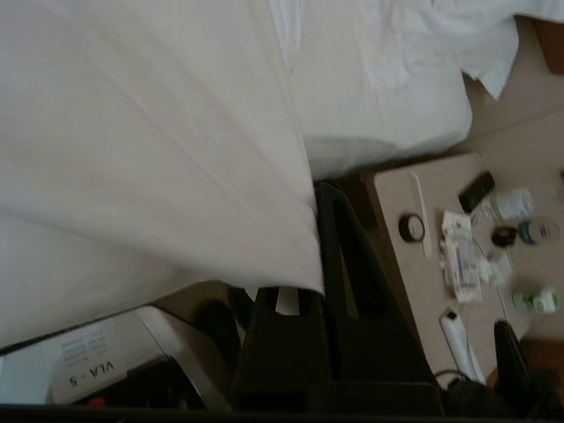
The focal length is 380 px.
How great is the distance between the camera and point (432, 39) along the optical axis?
2.295 ft

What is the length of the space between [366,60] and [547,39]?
55.0 centimetres

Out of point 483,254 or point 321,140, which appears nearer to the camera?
point 321,140

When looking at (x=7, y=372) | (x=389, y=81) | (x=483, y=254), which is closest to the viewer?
(x=7, y=372)

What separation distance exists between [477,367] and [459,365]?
61 mm

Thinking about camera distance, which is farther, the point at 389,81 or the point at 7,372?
the point at 389,81

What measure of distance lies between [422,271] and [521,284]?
1.518ft

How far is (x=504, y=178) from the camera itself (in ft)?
3.426

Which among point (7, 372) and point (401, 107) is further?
point (401, 107)

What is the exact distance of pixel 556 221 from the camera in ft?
3.176

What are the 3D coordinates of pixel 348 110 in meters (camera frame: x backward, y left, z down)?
(-0.611, -0.106, -0.162)

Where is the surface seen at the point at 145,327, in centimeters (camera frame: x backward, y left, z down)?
(-59.3, 21.4, 18.2)

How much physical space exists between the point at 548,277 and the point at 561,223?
0.497ft

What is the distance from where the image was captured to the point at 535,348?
40.27 inches

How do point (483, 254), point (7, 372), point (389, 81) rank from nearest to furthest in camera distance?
point (7, 372) < point (389, 81) < point (483, 254)

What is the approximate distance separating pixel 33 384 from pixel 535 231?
1133 millimetres

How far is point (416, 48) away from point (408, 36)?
0.185 ft

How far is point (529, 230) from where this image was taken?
100.5 centimetres

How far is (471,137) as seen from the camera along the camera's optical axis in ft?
3.566

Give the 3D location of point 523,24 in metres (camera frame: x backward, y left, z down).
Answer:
(-0.921, -0.585, -0.453)

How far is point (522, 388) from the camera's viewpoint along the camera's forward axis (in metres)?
0.433

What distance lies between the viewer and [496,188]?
106.7 cm

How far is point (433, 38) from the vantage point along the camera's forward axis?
0.703 metres
